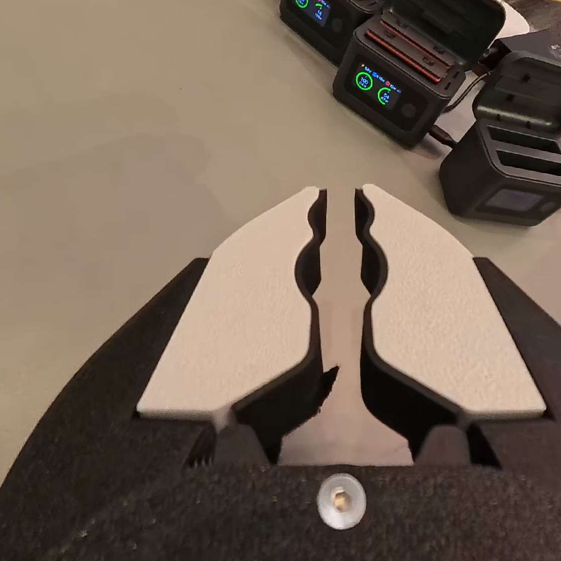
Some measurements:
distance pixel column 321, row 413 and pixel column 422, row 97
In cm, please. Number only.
18.9
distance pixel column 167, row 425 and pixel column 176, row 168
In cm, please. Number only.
17.6
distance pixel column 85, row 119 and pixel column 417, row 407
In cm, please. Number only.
22.4
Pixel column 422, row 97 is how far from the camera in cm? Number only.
22.7
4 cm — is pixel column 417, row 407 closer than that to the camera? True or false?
false
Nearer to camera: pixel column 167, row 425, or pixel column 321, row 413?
pixel column 167, row 425
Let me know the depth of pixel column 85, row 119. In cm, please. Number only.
22.1
